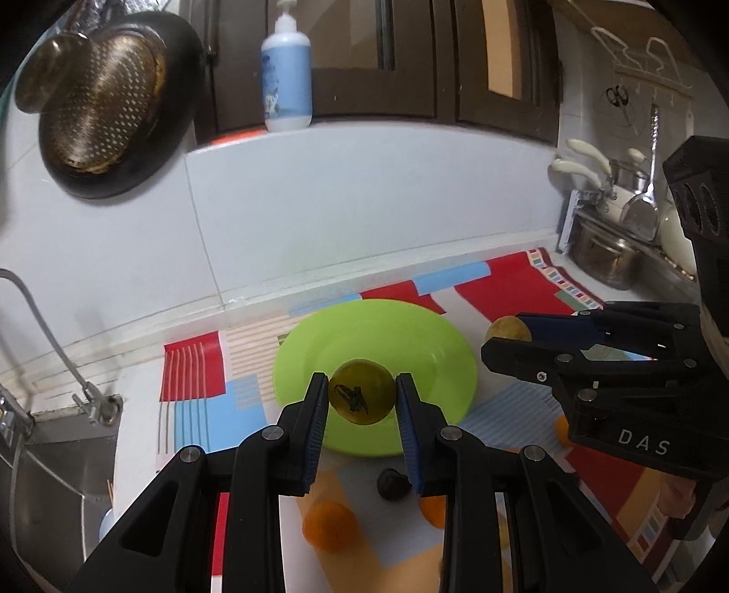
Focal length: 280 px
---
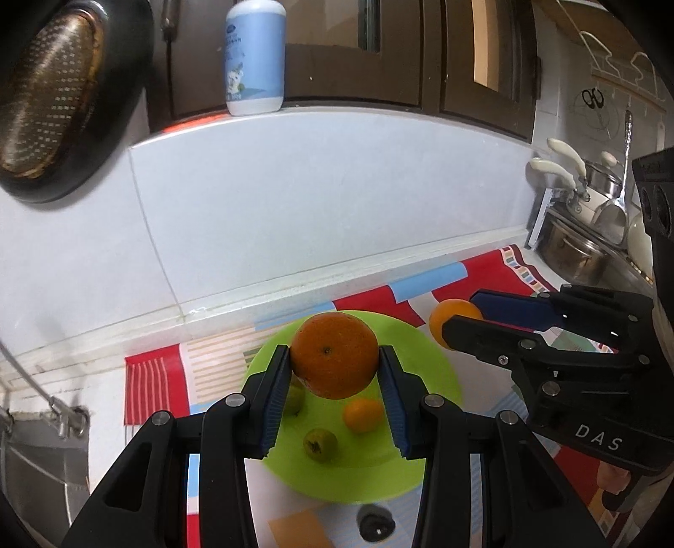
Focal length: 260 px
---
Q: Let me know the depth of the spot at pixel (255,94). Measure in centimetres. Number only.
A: 17.8
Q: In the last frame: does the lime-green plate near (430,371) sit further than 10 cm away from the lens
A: yes
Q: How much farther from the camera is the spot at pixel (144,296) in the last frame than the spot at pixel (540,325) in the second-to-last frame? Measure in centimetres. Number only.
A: 10.6
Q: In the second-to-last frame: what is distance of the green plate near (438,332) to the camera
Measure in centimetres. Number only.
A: 32.5
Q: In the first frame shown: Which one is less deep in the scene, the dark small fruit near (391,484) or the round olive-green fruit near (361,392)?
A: round olive-green fruit
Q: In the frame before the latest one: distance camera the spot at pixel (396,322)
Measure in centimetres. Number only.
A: 34.8
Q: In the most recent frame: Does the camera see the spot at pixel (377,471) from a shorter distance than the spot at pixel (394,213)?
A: yes
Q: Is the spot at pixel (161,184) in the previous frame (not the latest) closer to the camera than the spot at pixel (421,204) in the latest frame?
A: yes
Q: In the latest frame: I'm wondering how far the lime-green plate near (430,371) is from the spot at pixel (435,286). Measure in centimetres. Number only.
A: 16.0
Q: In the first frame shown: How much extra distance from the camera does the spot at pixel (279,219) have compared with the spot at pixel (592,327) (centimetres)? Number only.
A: 20.7
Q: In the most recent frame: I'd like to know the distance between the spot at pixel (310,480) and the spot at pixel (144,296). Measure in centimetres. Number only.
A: 25.2
